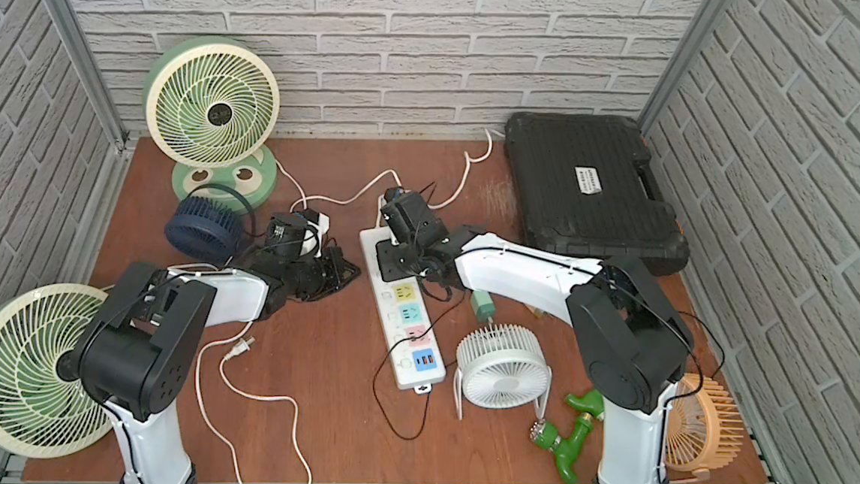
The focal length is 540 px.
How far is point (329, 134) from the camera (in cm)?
126.6
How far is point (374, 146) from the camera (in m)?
1.23
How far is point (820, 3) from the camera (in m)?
0.78
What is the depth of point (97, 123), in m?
1.19
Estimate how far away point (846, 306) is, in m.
0.73
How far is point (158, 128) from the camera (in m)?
0.92
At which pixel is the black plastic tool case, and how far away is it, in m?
(587, 189), 1.045 m
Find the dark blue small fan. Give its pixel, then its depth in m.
(210, 217), 1.042 m
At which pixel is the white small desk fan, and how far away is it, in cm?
(500, 366), 77.1 cm
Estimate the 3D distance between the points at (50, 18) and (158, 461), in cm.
80.4
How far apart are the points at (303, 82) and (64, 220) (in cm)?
54.8
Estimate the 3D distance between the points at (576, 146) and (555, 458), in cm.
59.9
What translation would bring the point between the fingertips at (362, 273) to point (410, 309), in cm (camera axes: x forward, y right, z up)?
-1.5, 8.2, -5.8
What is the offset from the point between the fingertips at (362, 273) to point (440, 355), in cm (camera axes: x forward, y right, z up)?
-6.6, 12.5, -12.2
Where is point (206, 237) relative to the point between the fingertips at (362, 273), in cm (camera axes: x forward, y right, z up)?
-1.4, -26.8, 6.4
